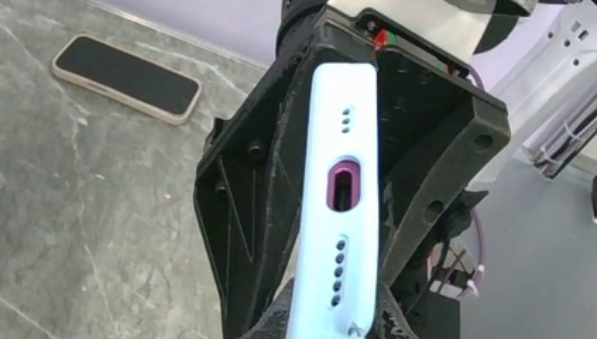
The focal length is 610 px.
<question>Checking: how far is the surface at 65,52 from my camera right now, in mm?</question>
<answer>It's 722mm away.</answer>
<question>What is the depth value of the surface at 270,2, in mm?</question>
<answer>I'd estimate 831mm.</answer>
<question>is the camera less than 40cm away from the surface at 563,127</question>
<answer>no</answer>
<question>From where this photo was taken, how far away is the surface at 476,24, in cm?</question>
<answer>It's about 21.7cm away.</answer>
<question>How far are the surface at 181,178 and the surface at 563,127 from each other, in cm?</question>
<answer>Roughly 56.4cm in a straight line.</answer>
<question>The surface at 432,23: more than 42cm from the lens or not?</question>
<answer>no</answer>
